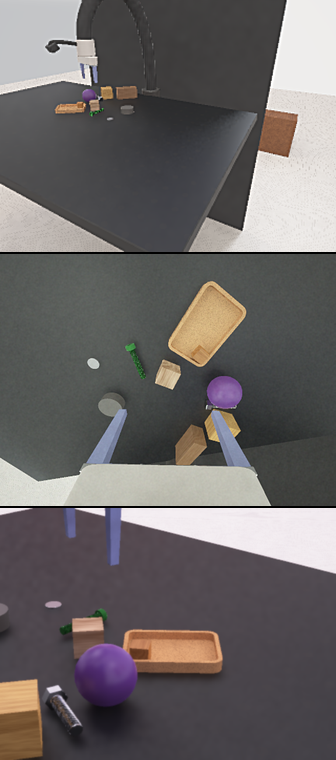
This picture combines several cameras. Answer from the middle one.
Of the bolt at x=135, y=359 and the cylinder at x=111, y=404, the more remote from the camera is the cylinder.
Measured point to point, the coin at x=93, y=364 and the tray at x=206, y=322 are 20.5 cm apart.
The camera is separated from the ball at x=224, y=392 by 21.2 cm.
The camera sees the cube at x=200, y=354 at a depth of 21.1 cm.
